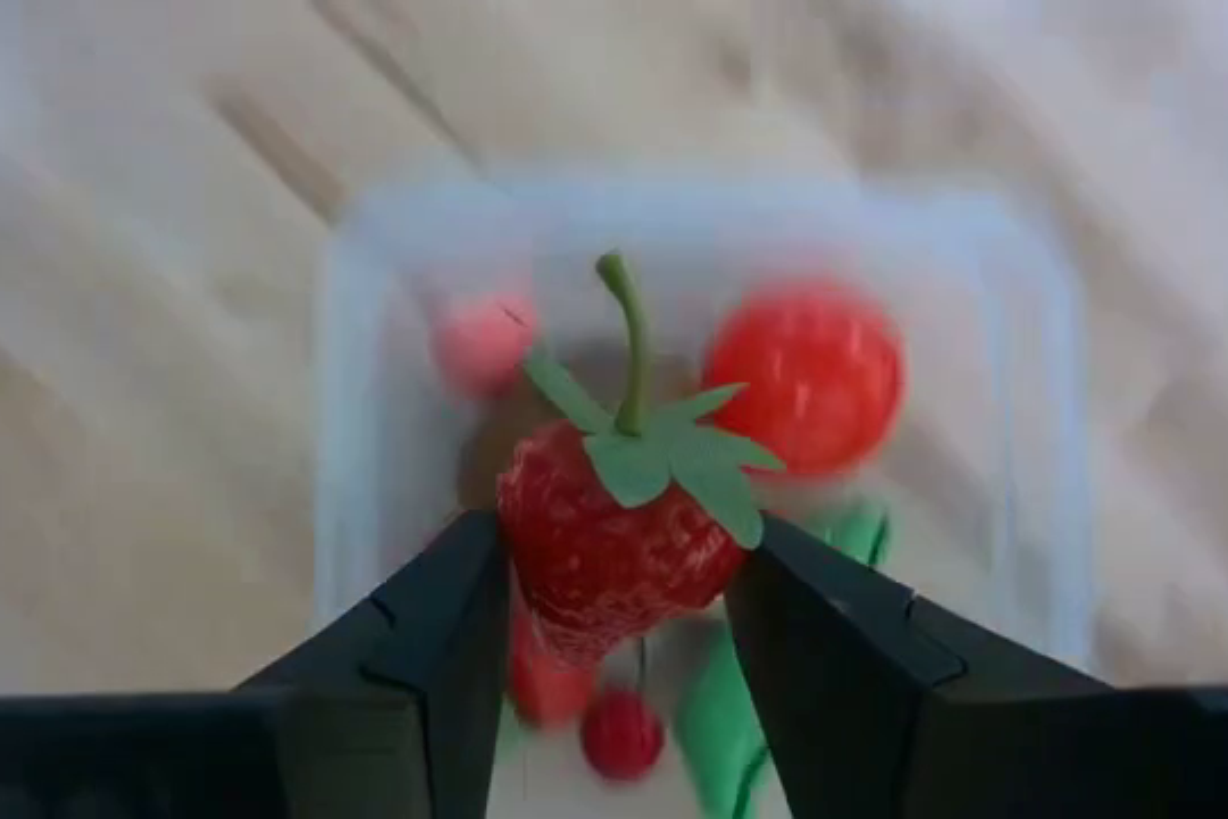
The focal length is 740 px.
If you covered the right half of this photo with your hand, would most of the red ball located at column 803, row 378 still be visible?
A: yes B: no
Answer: B
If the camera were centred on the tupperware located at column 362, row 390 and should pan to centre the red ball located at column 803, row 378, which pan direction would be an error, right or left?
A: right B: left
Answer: B
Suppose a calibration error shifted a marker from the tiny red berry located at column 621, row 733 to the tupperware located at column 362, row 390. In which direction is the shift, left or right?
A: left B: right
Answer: A
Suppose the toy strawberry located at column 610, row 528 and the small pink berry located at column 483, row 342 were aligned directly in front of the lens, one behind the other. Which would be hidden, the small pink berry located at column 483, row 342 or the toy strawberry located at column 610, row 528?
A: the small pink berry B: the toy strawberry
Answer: A
